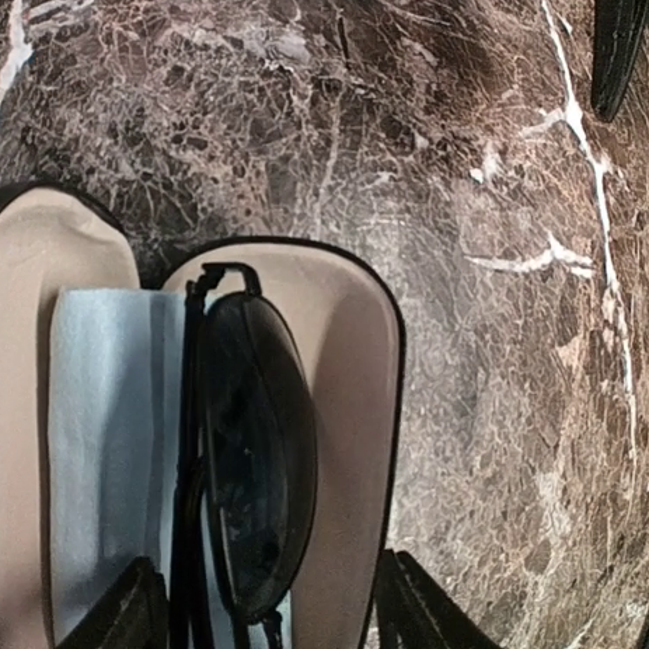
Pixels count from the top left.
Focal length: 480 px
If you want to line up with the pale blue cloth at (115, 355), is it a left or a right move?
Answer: Left.
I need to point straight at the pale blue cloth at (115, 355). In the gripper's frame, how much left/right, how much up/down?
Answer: 0.030 m left; 0.046 m up.
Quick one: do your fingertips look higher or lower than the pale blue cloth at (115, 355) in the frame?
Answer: Lower.
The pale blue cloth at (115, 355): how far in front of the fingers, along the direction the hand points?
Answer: 0.014 m.
